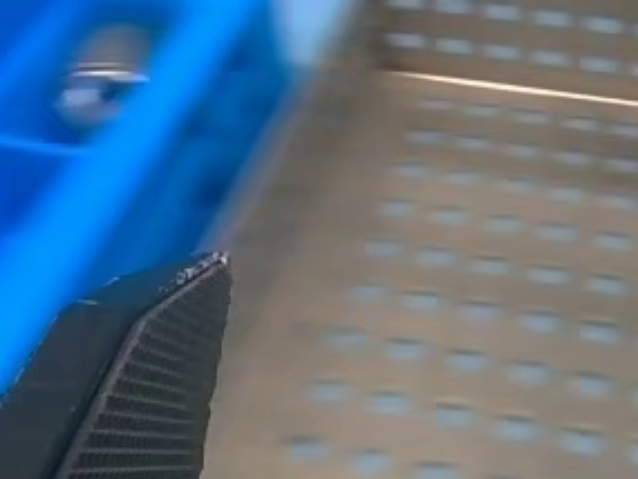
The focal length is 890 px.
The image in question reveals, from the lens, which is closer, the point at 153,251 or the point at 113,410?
the point at 113,410

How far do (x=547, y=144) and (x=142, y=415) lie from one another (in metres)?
0.23

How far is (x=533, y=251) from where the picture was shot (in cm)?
26.0

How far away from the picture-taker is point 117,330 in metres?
0.08

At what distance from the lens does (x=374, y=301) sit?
0.25 metres

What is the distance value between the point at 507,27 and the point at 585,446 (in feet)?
0.45

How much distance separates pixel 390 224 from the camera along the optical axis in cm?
26.8

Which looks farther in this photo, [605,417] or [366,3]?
[366,3]

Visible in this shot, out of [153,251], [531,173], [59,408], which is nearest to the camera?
[59,408]

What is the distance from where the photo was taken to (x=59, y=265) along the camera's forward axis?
0.616ft

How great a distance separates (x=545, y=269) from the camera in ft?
0.84

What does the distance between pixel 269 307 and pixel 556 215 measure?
0.09 metres

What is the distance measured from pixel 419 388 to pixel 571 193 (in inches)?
3.28

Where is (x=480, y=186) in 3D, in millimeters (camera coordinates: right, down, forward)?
(51, -17, 276)

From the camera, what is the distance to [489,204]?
0.27 metres

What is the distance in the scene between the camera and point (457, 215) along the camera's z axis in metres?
0.27

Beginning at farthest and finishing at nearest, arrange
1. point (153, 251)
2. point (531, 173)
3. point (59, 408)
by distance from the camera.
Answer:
point (531, 173) → point (153, 251) → point (59, 408)

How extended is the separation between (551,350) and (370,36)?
0.12 m

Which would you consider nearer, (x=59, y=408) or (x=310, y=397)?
(x=59, y=408)

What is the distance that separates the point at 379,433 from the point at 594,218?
0.314 feet

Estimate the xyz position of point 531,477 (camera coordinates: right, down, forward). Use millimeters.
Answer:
(52, 58, 215)

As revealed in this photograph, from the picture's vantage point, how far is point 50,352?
76mm

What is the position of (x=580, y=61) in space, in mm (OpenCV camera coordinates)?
(87, -59, 282)
